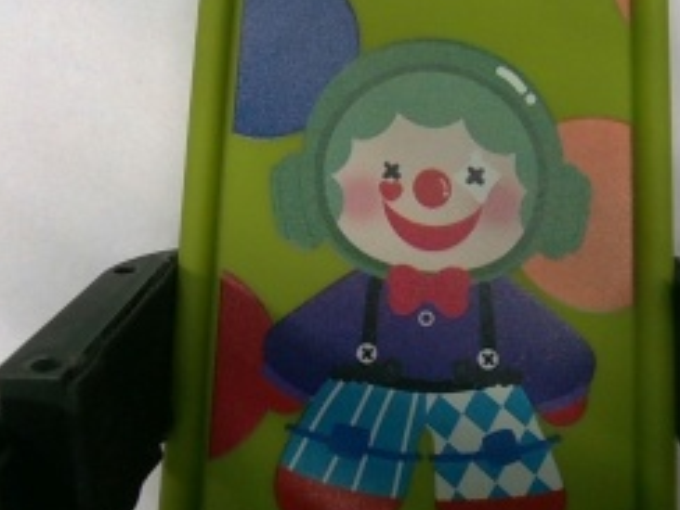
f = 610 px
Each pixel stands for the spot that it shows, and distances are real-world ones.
[request] How far from pixel <503, 416> is pixel <447, 366>?
[reply] 0.4 inches
[request] Pixel <636, 160> closer than 6 inches to the lens?
1. No
2. Yes
[reply] 2. Yes
[request] Determine the distance from pixel <62, 4> to pixel <419, 143>.
1. 6.8 inches
2. 2.0 inches
3. 4.5 inches
4. 3.0 inches
[reply] 4. 3.0 inches
[request] Where along the depth axis is pixel <419, 143>, counting from the camera?
1. 5.6 inches
2. 3.4 inches
3. 2.0 inches
[reply] 2. 3.4 inches
[request] dist pixel <522, 6> to pixel <115, 151>?
1. 8.4 inches
2. 14.3 inches
3. 4.9 inches
4. 2.9 inches
[reply] 4. 2.9 inches
